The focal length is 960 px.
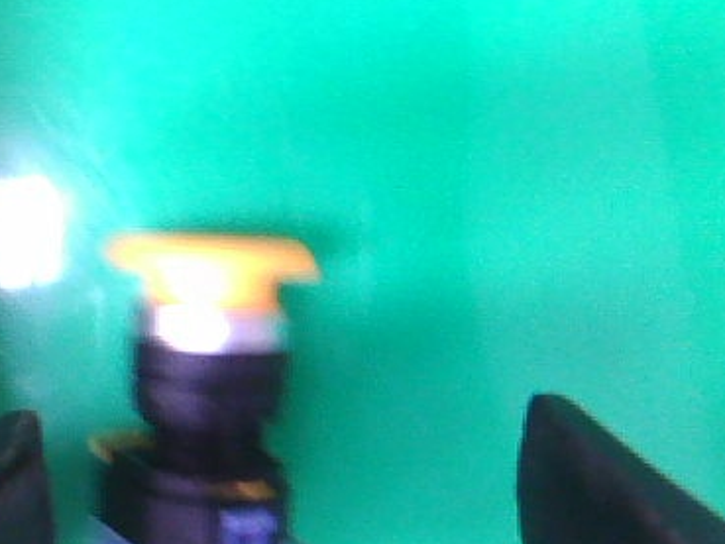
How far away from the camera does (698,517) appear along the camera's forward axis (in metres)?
0.090

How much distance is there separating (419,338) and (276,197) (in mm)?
43

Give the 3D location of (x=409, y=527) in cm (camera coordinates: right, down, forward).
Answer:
(1.0, 5.4, 21.2)

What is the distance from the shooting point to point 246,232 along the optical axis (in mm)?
196

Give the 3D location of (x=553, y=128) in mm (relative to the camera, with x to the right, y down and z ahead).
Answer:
(40, -31, 210)

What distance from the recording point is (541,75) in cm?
20.7

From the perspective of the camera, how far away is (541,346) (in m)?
0.214

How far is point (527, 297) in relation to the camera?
0.212m

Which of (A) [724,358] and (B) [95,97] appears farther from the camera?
(A) [724,358]

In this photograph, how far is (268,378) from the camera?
174 mm

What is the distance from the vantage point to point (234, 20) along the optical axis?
191 millimetres

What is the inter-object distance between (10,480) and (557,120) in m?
0.147

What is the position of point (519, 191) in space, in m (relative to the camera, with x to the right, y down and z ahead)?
(0.033, -0.017, 0.209)

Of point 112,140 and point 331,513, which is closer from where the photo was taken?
point 112,140

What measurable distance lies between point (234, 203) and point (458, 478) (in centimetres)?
7.6

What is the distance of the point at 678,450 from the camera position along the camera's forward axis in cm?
22.3

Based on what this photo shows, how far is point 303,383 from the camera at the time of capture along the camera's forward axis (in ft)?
0.664

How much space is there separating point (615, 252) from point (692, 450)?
0.155ft

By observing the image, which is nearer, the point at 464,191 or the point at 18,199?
the point at 18,199

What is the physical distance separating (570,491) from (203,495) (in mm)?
83

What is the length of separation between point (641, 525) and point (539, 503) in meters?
0.024
